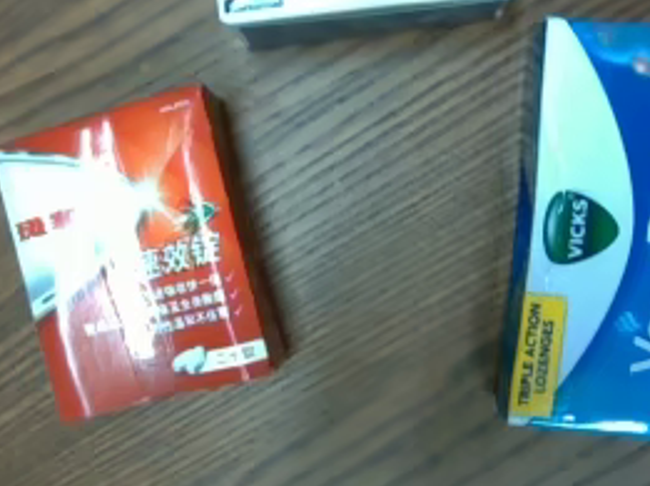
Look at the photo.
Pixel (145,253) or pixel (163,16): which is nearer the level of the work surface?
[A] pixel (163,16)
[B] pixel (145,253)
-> [A]
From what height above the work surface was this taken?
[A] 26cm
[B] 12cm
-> [A]
